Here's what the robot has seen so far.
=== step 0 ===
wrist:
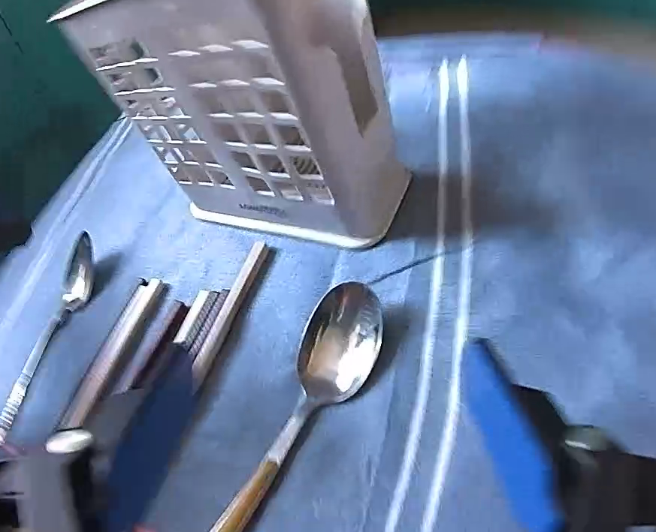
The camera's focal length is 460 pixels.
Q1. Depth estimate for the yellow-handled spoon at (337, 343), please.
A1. Depth: 19.4cm.

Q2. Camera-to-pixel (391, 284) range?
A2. Maybe 21.7cm.

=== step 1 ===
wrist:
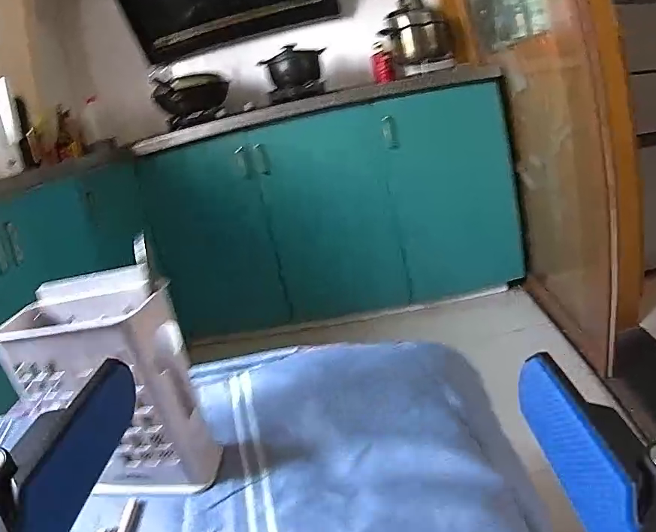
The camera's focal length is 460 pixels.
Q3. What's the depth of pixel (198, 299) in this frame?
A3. 163.6cm from the camera.

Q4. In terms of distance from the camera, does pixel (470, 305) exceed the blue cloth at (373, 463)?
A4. Yes

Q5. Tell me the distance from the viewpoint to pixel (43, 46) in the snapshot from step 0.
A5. Its depth is about 55.1cm.

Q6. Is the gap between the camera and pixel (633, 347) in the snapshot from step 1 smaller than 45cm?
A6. No

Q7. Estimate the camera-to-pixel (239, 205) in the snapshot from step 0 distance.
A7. Maybe 25.7cm.

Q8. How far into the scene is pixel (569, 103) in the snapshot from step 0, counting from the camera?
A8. Roughly 24.1cm.

